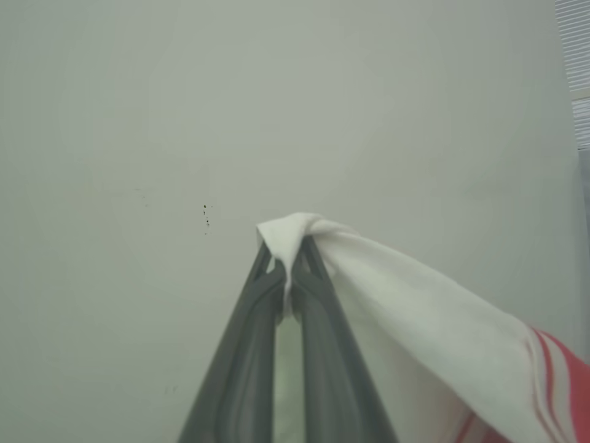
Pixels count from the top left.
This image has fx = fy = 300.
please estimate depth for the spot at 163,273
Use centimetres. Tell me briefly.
The spot at 163,273 sits 42.2 centimetres from the camera.
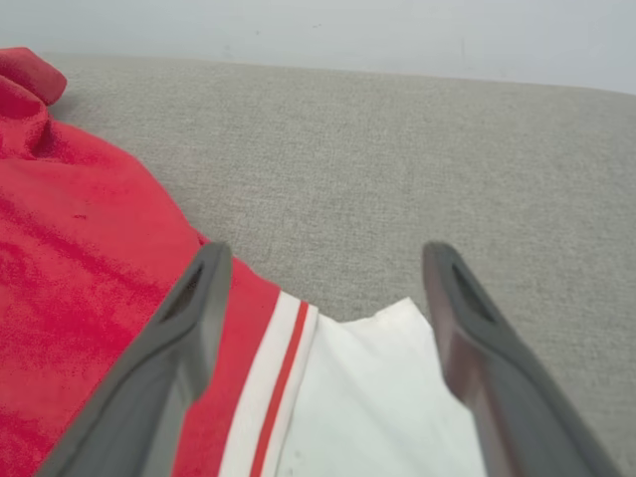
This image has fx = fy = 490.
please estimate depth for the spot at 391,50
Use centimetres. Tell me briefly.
The spot at 391,50 sits 55.1 centimetres from the camera.
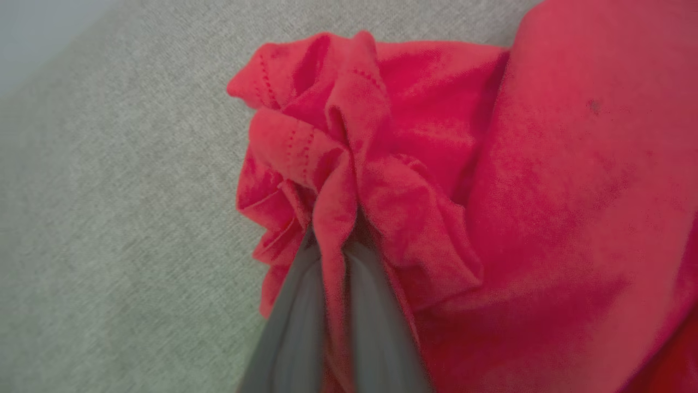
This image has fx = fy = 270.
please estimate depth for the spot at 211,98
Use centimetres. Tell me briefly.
The spot at 211,98 sits 11.2 centimetres from the camera.
